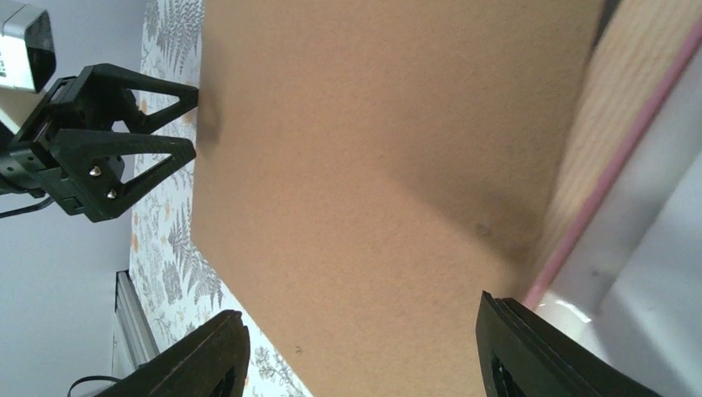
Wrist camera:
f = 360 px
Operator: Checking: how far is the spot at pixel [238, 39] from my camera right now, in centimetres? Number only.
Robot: 25.9
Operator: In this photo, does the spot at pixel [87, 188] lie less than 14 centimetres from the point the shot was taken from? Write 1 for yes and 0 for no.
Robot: 0
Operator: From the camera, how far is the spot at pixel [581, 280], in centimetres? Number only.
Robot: 10.3
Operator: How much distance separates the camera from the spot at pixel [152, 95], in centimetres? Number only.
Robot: 44.6
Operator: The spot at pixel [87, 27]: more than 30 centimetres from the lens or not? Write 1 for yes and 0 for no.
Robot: 1
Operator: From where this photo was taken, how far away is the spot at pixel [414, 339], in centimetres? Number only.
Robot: 14.5
